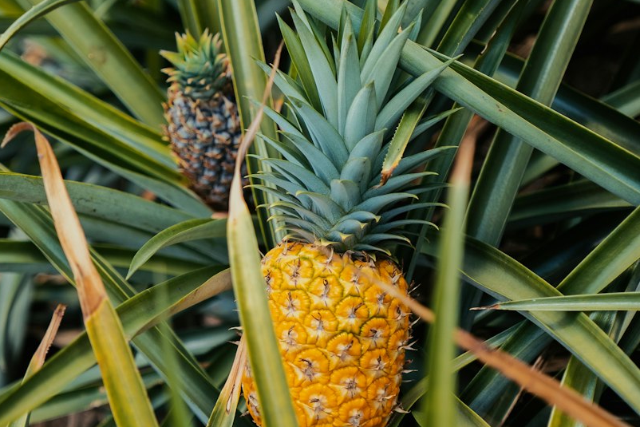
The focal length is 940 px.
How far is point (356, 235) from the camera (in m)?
0.58
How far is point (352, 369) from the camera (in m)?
0.56
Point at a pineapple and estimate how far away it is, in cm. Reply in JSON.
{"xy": [342, 226], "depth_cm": 56.9}
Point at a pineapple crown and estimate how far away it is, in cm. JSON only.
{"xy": [349, 132], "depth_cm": 55.4}
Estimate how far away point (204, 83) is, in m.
0.68
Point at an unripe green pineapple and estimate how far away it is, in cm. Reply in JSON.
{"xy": [203, 116], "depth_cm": 68.5}
